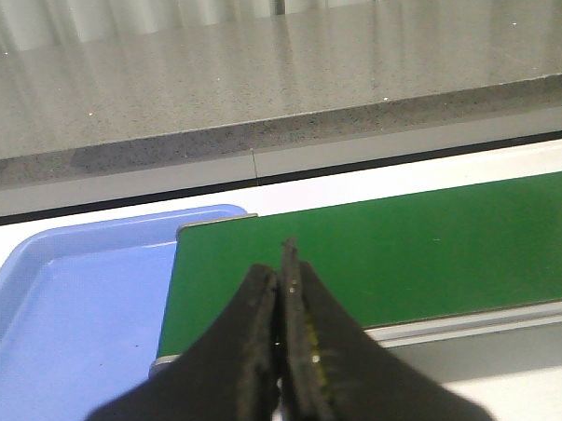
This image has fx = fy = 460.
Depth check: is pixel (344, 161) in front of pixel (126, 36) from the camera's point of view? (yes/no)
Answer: yes
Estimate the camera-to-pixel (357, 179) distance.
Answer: approximately 23.9 inches
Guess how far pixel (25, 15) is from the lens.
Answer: approximately 40.1 inches
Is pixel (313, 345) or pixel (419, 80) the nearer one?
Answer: pixel (313, 345)
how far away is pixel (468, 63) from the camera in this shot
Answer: approximately 26.1 inches
